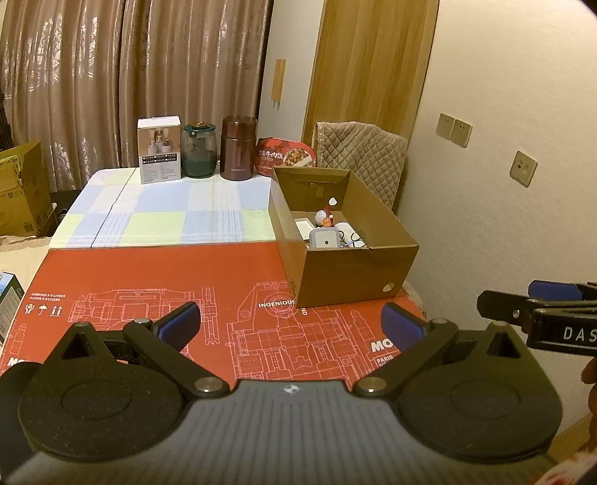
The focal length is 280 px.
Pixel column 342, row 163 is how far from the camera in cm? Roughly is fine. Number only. 101
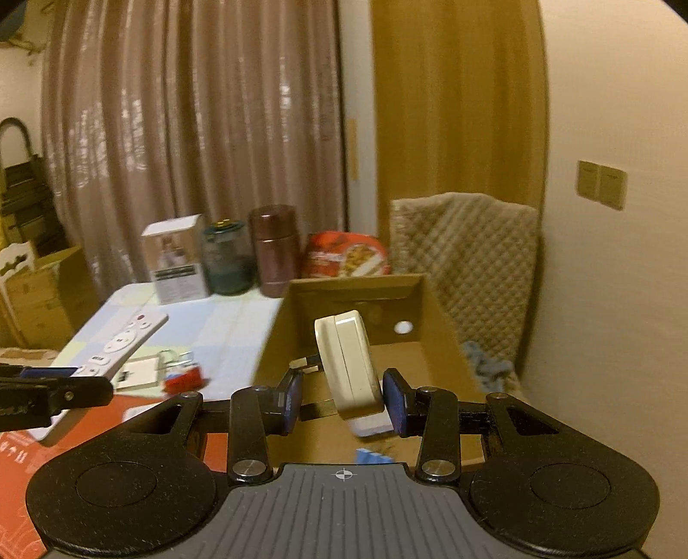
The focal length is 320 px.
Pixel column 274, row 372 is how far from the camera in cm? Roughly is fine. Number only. 37
